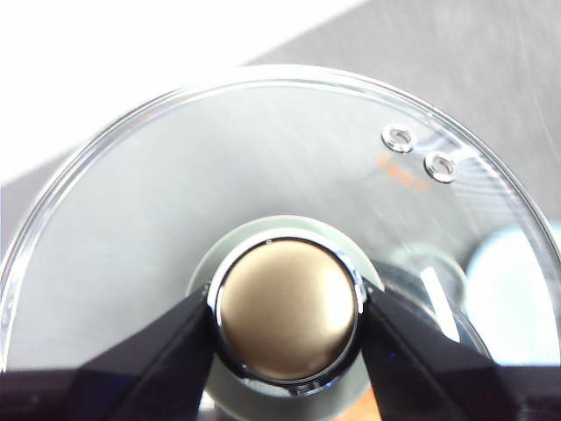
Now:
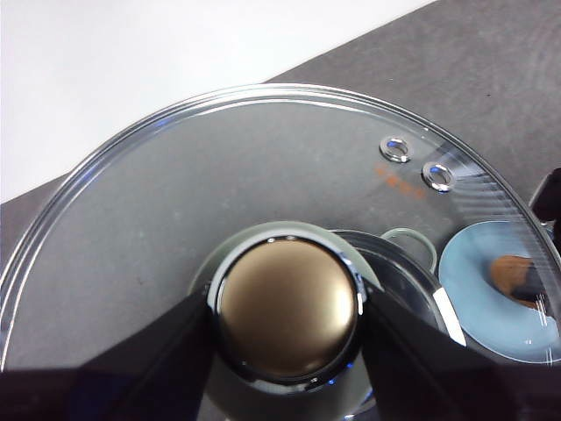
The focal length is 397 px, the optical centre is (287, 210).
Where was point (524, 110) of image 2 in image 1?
[559, 85]
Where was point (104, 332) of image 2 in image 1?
hidden
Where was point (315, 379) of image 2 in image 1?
moved
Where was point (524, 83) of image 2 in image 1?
[557, 53]
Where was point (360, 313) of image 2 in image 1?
moved
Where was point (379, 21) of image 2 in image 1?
out of view
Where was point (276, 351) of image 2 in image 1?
moved
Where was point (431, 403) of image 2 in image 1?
on the gripper
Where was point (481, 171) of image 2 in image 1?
moved
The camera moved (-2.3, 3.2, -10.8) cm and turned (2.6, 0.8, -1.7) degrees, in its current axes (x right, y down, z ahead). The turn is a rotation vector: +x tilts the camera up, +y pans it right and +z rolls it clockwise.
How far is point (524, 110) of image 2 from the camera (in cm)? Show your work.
Match in image 1: (559, 85)
Lens distortion: small
With the camera's turn undone = (559, 85) rotated by (-2.6, -0.8, 1.7) degrees = (551, 113)
Parallax in x = 551 - 524 = 27 px
Pixels from centre = 551 - 287 = 264 px
Depth = (focal length * move right - pixels from centre * move ahead) / parallax = (397 * (-2.3) - 264 * (-10.8)) / 27 = (-913.1 - (-2851.2)) / 27 = 1938.1 / 27 = 71.8 cm
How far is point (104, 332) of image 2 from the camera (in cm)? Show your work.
Match in image 1: hidden, so can't triangulate
Depth ~ 54.7 cm
